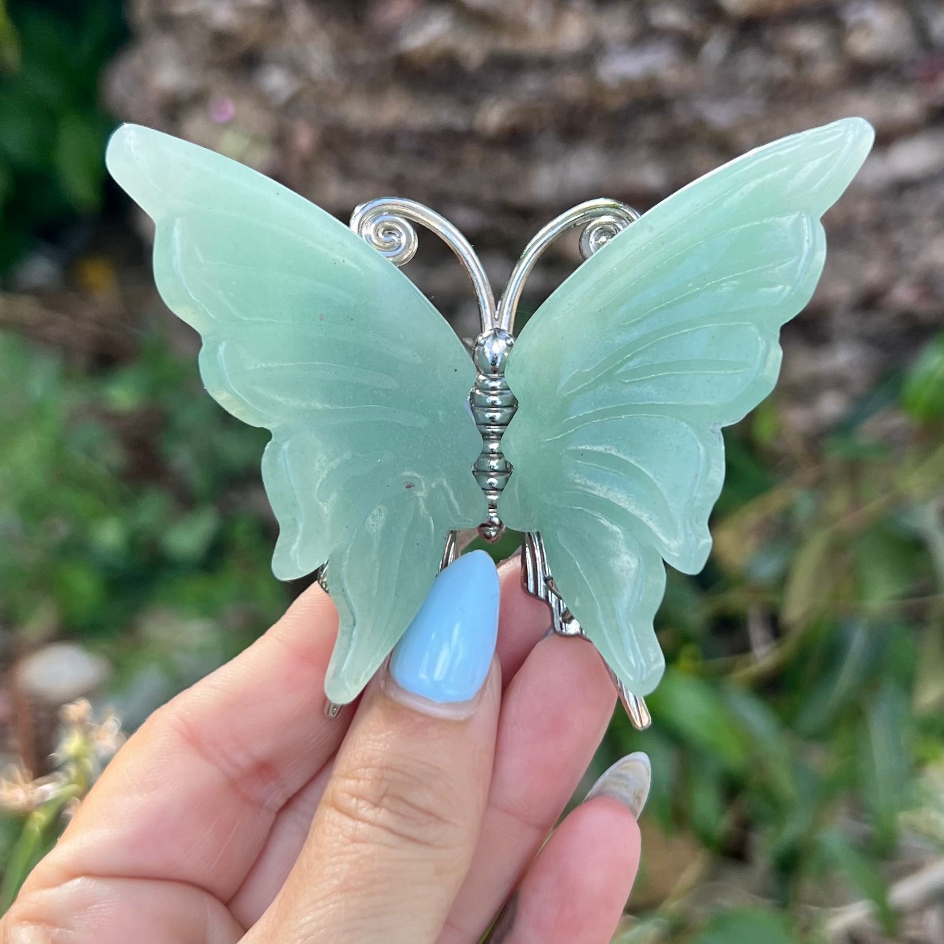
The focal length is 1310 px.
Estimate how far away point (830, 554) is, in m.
0.236
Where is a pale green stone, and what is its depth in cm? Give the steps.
Location: (663, 377)
Opposite edges: (564, 599), (777, 141)
Size in the image = √((777 - 564)² + (599 - 141)²) = 505 px
Physical size ≈ 6.0 cm
Distance = focal length × physical size / size in the image = 1310 × 6.0 / 505 = 15.6 cm
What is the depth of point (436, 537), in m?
0.162
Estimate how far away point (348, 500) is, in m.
0.158
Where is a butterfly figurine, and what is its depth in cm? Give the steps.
Location: (532, 401)
Opposite edges: (203, 379), (775, 379)
Size in the image = 775 - 203 = 572 px
Physical size ≈ 6.8 cm
Distance = focal length × physical size / size in the image = 1310 × 6.8 / 572 = 15.6 cm
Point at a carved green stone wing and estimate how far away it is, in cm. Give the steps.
Location: (319, 384)
Opposite edges: (149, 129), (423, 597)
Size in the image = √((423 - 149)² + (597 - 129)²) = 542 px
Physical size ≈ 6.4 cm
Distance = focal length × physical size / size in the image = 1310 × 6.4 / 542 = 15.5 cm
